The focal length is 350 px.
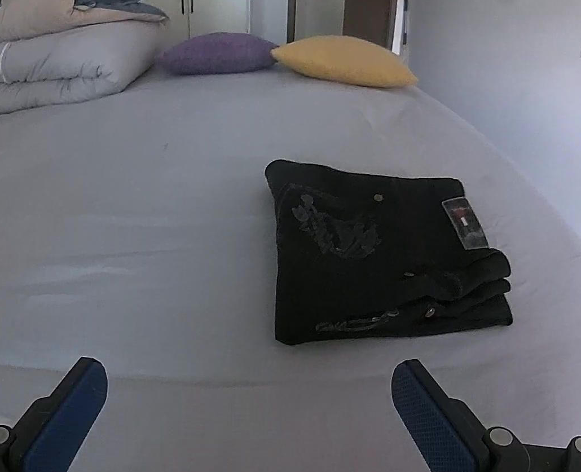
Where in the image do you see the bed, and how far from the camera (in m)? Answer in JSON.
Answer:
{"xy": [146, 293], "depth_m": 0.331}

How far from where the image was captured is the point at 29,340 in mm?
261

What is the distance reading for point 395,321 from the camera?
1.008 feet

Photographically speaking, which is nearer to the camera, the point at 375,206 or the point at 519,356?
the point at 519,356

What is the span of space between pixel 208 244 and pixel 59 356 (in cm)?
21.2

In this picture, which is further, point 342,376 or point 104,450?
point 342,376

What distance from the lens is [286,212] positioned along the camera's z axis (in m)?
0.393

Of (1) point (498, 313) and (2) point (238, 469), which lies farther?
(1) point (498, 313)

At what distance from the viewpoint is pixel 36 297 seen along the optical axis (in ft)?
0.999

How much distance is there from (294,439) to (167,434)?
95 mm

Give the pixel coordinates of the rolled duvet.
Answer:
[56, 51]

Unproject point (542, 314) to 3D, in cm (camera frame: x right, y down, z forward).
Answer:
(32.8, 9.1, 35.6)

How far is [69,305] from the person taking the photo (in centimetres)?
30.4

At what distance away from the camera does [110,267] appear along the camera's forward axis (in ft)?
1.167

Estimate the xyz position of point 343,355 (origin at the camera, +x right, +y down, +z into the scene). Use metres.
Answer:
(0.048, 0.104, 0.294)

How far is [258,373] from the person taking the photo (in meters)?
0.271

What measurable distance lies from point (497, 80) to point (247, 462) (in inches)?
95.39

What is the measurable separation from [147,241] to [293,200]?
0.596 ft

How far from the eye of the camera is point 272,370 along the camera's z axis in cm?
27.5
